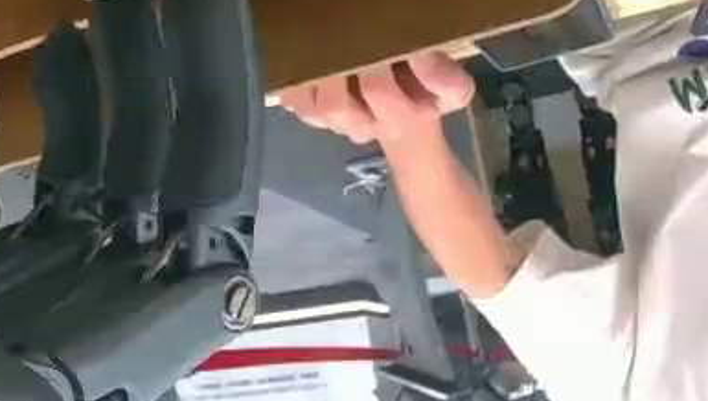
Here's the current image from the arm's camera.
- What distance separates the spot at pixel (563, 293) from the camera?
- 77.6 cm.
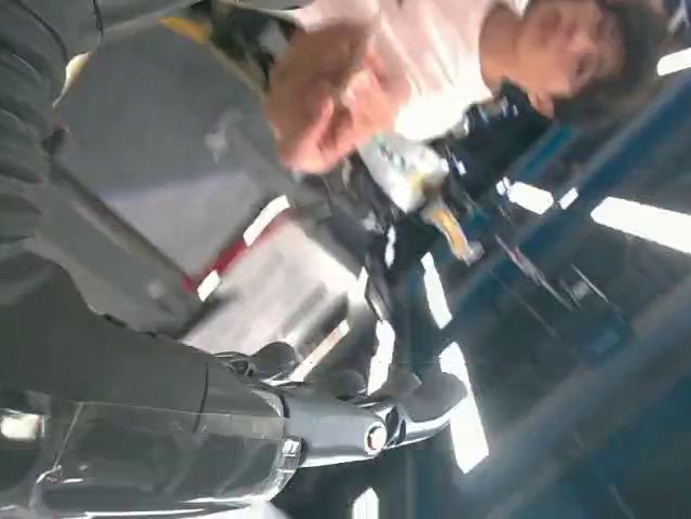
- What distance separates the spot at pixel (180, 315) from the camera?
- 127.5 cm.
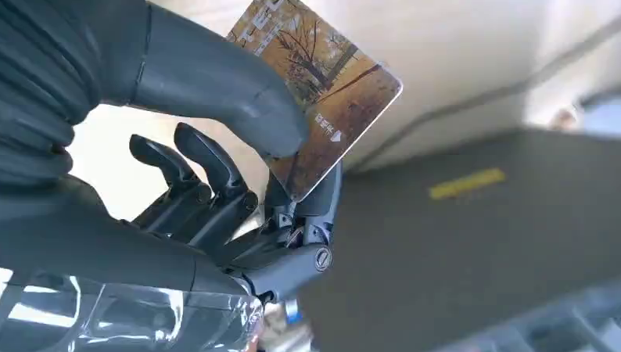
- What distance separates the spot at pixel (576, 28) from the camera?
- 38.5 cm.
